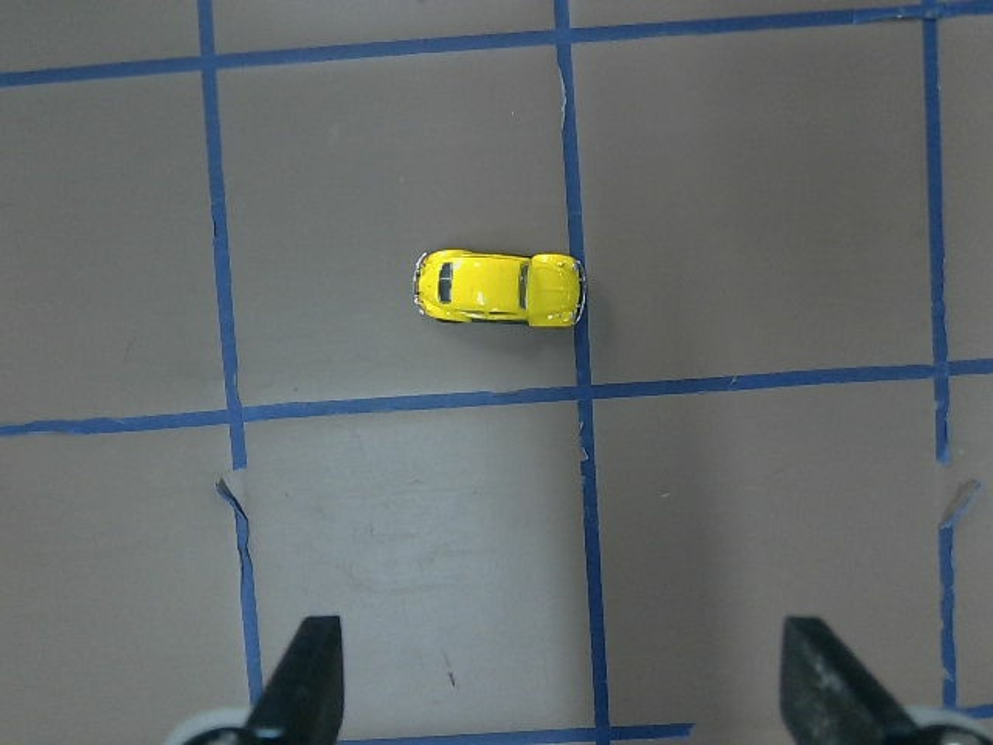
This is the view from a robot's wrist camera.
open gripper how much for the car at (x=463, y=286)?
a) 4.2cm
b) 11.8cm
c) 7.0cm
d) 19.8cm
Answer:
a)
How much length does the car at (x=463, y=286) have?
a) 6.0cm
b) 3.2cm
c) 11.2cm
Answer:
c)
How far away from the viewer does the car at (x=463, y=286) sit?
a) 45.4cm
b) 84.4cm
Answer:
a)
